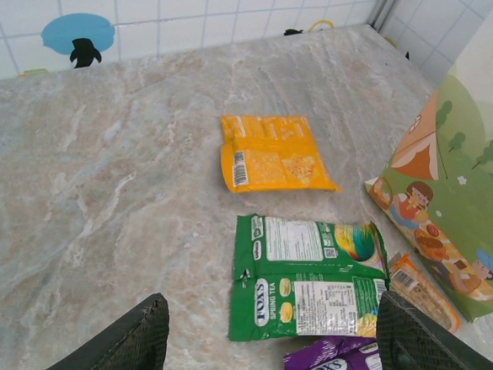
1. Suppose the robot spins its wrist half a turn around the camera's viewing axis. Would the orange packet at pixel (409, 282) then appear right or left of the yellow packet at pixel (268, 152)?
Left.
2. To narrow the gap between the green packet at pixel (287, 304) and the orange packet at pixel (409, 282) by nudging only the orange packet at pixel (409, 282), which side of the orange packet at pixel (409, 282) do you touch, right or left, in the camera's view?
Right.
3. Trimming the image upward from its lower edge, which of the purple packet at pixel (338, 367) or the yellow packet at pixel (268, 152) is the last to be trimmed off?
The yellow packet.
